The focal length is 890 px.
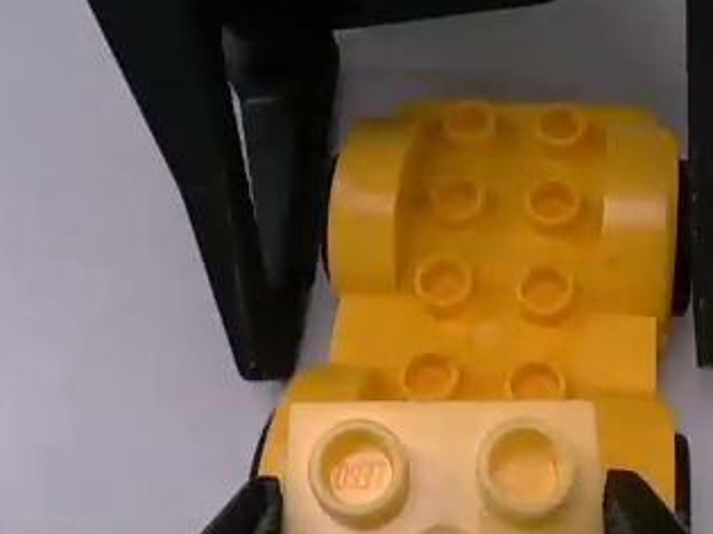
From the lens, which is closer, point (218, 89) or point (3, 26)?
point (218, 89)

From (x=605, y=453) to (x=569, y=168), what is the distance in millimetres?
53

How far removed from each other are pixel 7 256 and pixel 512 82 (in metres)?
0.113

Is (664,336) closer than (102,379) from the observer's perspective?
Yes

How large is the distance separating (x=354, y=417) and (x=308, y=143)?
86mm

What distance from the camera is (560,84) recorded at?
18.4cm

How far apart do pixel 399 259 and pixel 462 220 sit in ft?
0.040

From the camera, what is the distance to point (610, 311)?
0.442 ft

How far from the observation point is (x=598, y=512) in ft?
0.288

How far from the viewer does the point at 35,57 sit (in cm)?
22.4

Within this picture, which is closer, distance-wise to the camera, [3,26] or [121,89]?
[121,89]

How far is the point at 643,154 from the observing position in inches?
5.33

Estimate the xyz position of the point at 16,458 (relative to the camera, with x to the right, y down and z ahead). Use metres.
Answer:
(-0.061, 0.034, 0.171)

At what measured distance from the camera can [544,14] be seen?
0.636 ft

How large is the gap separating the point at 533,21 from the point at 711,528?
11.3cm

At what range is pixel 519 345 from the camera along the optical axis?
0.442 ft

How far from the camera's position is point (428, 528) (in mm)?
89

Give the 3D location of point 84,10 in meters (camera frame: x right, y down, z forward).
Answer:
(-0.069, -0.066, 0.229)

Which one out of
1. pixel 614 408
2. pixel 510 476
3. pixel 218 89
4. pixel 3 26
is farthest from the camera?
pixel 3 26

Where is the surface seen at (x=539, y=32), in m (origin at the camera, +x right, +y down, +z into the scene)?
(0.041, -0.052, 0.192)

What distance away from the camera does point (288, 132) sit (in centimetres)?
16.9

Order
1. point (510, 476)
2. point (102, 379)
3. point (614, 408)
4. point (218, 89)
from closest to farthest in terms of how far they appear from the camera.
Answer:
point (510, 476) → point (614, 408) → point (218, 89) → point (102, 379)

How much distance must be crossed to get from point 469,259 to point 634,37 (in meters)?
0.077
